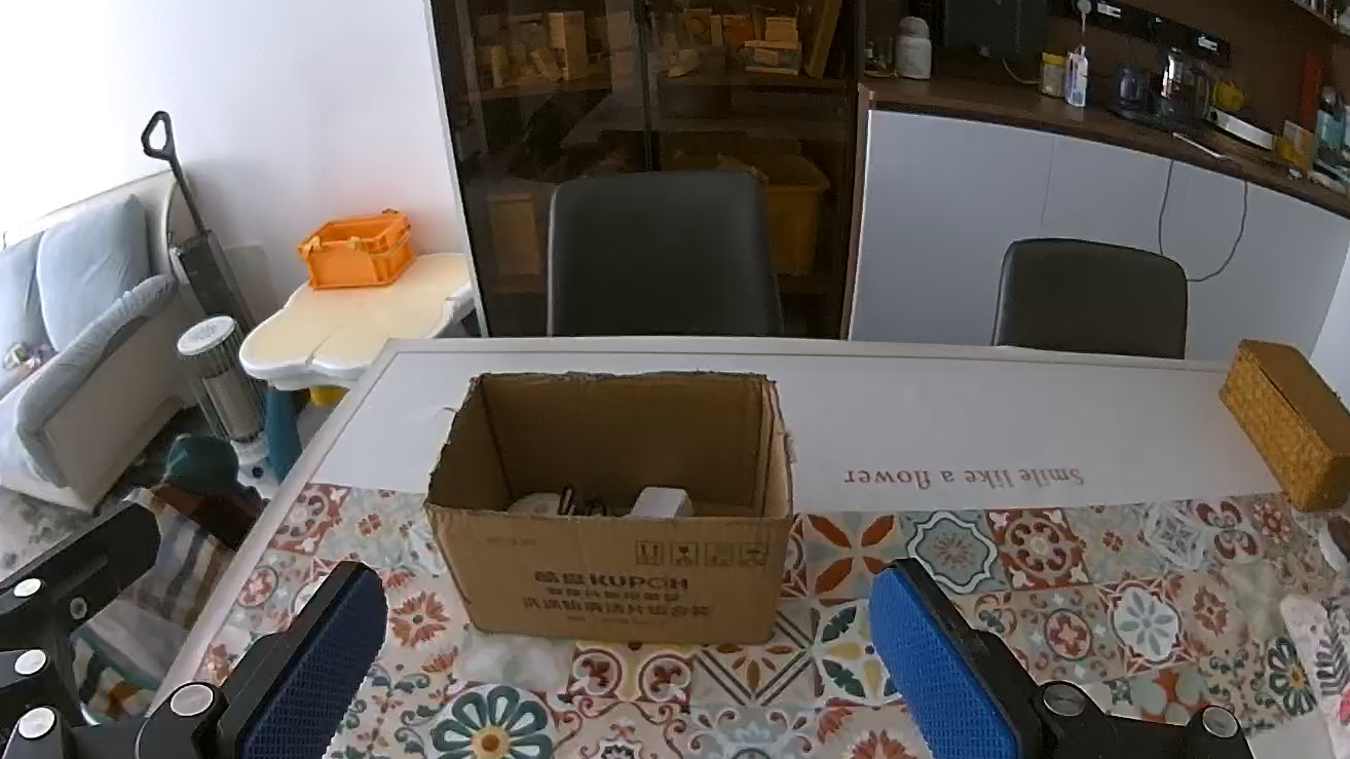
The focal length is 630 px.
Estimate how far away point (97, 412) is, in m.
1.407
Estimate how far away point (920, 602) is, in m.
0.097
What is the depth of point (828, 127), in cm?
129.7
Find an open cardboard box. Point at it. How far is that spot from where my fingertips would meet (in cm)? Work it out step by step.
Where the fingertips would meet: at (632, 566), depth ~ 12.9 cm
Open cardboard box: at (619, 590), depth ~ 41.4 cm
Ahead = object depth - fingertip depth = 41.4 - 12.9 = 28.5 cm
Right of the fingertips ~ -0.7 cm
Down from the fingertips ~ 9.8 cm
Distance = sqrt(ahead**2 + right**2 + down**2) = sqrt(28.5**2 + (-0.7)**2 + 9.8**2) = 30.1 cm
